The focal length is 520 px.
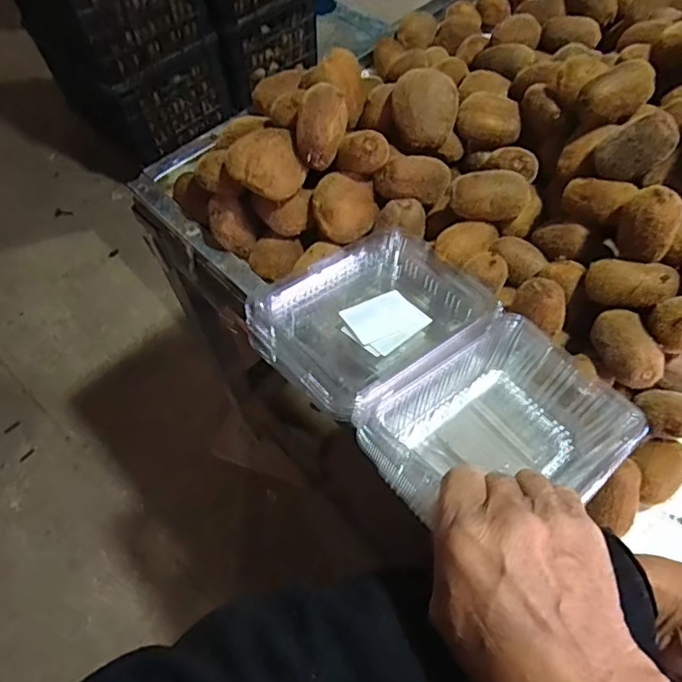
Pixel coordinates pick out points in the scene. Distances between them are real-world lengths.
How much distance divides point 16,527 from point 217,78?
1.218 metres

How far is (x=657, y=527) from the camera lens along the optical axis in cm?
40.1

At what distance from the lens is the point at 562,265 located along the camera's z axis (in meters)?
0.434

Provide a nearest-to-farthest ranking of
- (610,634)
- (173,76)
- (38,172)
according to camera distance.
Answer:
(610,634) < (173,76) < (38,172)

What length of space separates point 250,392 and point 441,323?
663mm

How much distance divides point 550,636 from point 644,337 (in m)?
0.244

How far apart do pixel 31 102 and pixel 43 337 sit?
2.528ft

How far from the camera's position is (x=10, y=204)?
1.696m

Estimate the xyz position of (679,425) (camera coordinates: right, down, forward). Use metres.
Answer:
(0.251, 0.062, 0.389)

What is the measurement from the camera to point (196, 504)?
3.777 feet

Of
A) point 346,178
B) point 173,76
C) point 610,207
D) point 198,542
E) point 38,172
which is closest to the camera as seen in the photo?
point 610,207

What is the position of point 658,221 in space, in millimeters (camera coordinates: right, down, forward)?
(229, -86, 378)

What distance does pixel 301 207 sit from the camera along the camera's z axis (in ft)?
1.613

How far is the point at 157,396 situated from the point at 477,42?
1.026m

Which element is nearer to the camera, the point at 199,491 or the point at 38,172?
the point at 199,491

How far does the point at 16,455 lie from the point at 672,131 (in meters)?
1.425

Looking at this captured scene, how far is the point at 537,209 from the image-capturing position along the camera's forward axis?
0.483 meters

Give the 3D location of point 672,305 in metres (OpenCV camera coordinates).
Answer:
(0.239, -0.026, 0.377)

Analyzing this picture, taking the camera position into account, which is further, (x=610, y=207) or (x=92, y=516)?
(x=92, y=516)

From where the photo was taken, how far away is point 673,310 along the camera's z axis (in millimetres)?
374

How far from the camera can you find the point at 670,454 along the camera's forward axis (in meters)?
0.397

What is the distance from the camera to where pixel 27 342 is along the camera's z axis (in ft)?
4.753

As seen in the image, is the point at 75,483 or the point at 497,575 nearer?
the point at 497,575
